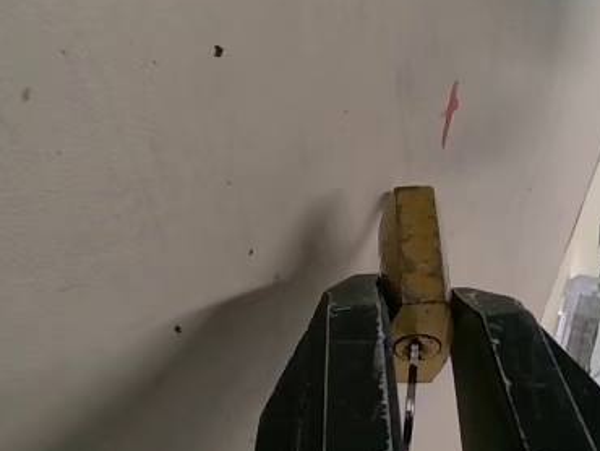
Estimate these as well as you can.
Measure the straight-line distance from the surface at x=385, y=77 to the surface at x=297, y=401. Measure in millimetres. 67 millimetres.
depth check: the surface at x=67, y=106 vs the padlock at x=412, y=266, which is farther The padlock at x=412, y=266.
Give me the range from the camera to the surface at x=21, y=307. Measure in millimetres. 65 millimetres.
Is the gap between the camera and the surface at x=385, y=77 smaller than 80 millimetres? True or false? False.
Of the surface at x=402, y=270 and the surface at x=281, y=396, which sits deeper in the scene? The surface at x=402, y=270.
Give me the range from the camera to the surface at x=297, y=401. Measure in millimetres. 81 millimetres.
